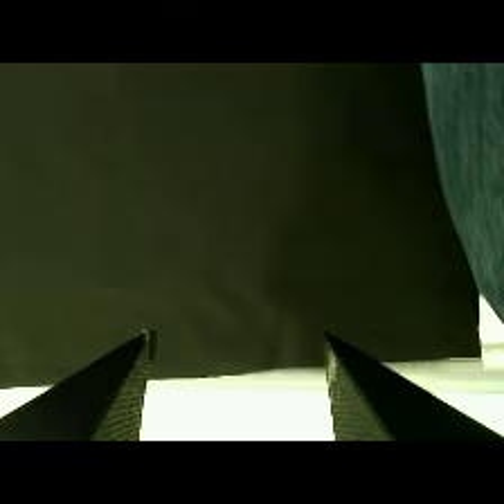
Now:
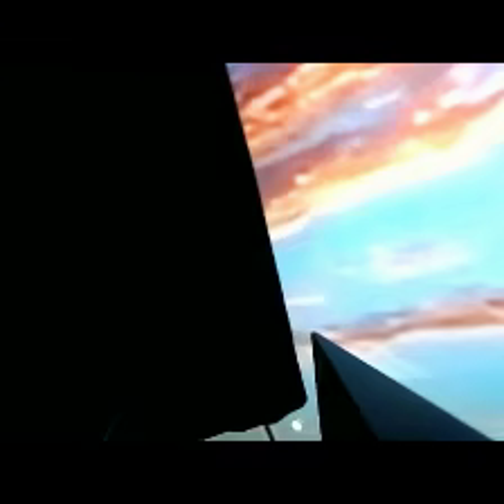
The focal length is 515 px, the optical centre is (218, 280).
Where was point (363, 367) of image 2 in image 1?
on the gripper
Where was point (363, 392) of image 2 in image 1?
on the gripper
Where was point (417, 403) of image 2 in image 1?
on the gripper
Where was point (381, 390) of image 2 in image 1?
on the gripper
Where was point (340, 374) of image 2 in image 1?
on the gripper
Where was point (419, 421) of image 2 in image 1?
on the gripper
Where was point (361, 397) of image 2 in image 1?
on the gripper
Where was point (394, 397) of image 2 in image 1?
on the gripper
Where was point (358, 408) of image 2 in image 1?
on the gripper
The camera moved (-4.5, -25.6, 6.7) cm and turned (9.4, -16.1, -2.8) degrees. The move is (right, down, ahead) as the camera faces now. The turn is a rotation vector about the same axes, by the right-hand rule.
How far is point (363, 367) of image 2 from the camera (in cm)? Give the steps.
Match in image 1: it moves with the camera, so can't triangulate
Depth by eye ≈ 13.6 cm
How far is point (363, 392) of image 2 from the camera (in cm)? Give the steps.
Match in image 1: it moves with the camera, so can't triangulate
Depth by eye ≈ 12.4 cm
